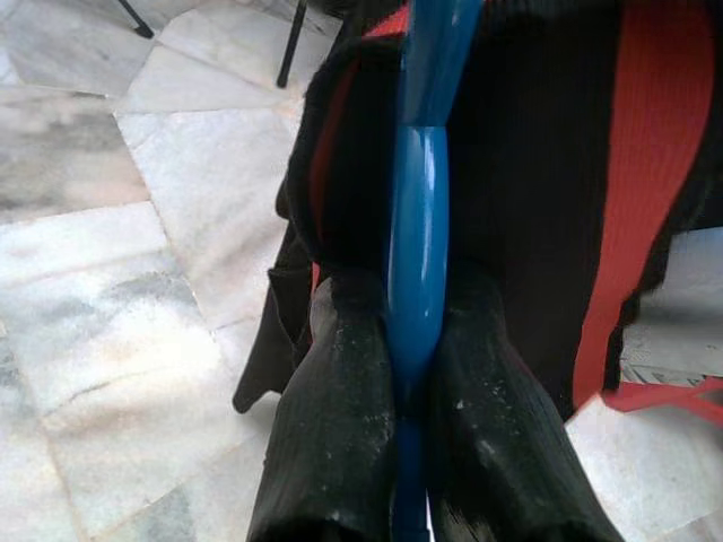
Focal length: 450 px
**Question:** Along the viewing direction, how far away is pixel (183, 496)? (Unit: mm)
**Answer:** 659 mm

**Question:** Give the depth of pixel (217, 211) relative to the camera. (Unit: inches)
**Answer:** 34.4 in

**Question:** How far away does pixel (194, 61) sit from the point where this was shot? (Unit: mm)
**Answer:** 1023 mm

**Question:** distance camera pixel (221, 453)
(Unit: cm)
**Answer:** 69.3 cm

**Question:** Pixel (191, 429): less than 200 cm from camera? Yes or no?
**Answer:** yes

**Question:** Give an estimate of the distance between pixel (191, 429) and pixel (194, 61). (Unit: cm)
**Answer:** 81.0 cm

